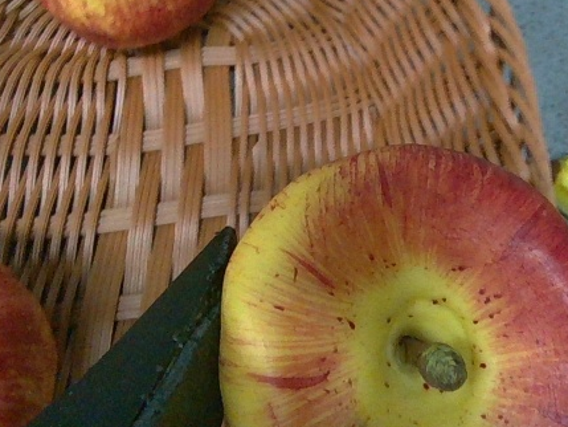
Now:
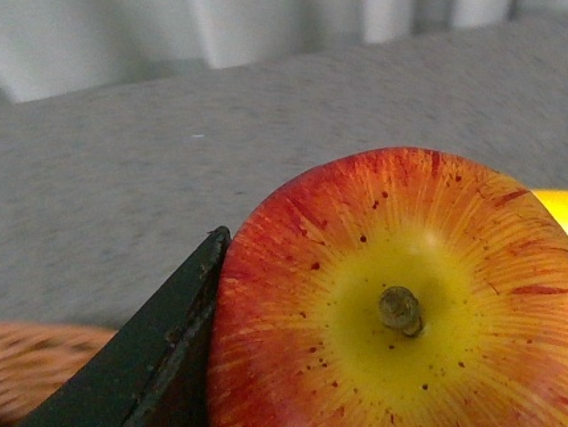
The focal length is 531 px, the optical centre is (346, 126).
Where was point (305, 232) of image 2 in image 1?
moved
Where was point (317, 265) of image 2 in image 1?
moved
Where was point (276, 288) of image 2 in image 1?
moved
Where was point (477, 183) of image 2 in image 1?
moved
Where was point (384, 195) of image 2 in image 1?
moved
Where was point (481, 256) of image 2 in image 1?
moved
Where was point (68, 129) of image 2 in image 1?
out of view
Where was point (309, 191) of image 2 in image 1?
moved
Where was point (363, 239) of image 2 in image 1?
moved
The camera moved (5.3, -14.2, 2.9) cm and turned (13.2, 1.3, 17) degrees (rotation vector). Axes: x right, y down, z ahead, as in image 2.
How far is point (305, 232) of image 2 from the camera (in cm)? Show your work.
Match in image 1: it moved, so can't triangulate
Depth ≈ 8.2 cm
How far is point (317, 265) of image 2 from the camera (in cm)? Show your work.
Match in image 1: it moved, so can't triangulate
Depth ≈ 7.9 cm
